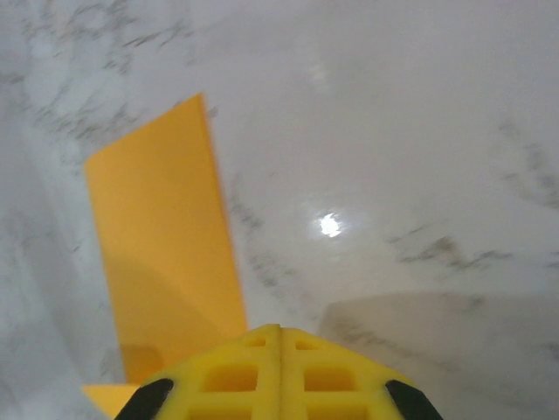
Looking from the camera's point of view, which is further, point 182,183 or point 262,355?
point 182,183

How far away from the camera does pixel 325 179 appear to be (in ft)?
0.30

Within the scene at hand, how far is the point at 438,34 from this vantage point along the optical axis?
72mm

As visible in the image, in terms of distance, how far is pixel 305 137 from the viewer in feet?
0.31

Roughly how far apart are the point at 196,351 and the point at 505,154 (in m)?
0.12

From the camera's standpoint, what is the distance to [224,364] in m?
0.07

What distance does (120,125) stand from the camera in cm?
15.8

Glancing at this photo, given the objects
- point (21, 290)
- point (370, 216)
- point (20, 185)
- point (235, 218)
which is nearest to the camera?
point (370, 216)

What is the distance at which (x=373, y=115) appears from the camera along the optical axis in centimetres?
8.2

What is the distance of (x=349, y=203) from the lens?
8.9 cm

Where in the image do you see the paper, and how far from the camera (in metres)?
[166, 254], 0.143 metres

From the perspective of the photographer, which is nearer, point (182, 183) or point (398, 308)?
point (398, 308)

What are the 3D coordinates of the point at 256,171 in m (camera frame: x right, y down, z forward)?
(-0.007, -0.013, 0.108)

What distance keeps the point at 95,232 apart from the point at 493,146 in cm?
18.6

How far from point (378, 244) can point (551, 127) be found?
0.04 metres

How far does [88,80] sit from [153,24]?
6.2 cm

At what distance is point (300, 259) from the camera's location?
0.329ft

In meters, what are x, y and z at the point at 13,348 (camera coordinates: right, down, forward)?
(-0.254, 0.130, 0.326)
